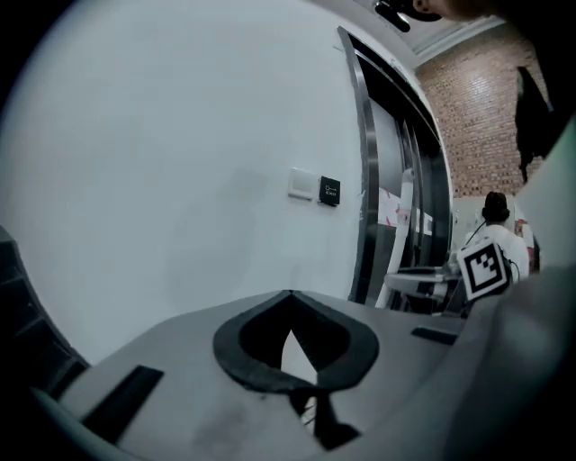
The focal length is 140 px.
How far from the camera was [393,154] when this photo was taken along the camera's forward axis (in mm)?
926

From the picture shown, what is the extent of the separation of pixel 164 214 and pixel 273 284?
0.362m

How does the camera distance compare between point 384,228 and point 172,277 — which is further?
point 384,228

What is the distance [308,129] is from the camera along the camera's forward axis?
0.420 metres

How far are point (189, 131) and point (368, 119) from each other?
0.740 m

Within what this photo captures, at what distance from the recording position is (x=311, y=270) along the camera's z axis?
0.440 m

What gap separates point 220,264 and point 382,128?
1.500 m

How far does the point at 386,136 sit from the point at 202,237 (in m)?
1.477

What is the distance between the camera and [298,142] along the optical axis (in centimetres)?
40.9

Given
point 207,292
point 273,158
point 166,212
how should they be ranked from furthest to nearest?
point 273,158
point 207,292
point 166,212

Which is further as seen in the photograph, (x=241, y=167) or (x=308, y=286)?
(x=308, y=286)

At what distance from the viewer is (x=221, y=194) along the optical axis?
1.103ft

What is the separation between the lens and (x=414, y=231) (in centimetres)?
96.5

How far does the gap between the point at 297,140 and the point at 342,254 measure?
435mm

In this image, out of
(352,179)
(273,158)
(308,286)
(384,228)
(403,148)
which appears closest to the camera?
(273,158)

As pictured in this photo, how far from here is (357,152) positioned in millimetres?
503

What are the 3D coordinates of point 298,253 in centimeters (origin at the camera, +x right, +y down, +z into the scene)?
(3.0, 7.7, 42.0)

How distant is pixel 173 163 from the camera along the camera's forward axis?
28.1 centimetres

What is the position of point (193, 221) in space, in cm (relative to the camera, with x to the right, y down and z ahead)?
(-24.6, -2.1, 31.2)

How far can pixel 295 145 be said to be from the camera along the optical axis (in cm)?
40.6

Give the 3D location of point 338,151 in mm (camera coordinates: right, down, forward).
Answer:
(194, -300, 468)

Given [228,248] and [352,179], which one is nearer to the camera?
[228,248]

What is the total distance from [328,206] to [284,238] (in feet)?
0.628
